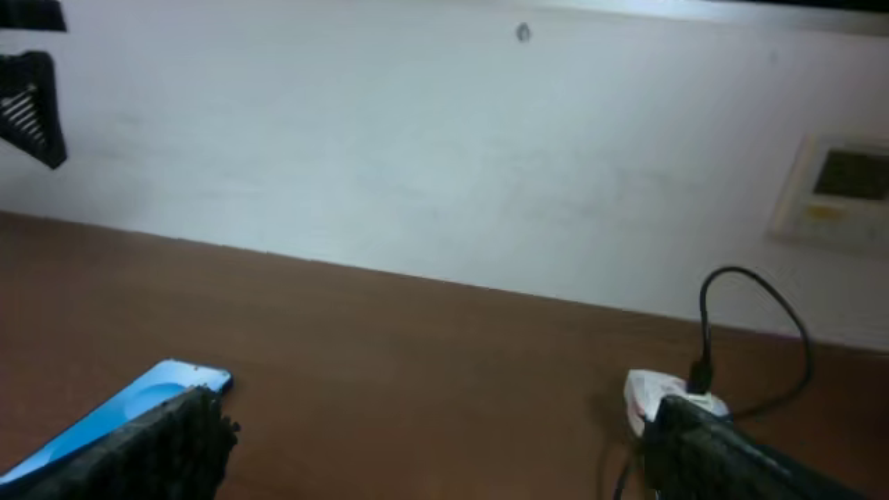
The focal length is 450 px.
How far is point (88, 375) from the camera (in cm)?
39.1
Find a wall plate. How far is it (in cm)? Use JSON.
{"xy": [841, 181], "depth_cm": 52.8}
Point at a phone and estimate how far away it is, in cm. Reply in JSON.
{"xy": [125, 403], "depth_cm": 35.5}
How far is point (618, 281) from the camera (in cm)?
62.1
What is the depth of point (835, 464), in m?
0.389
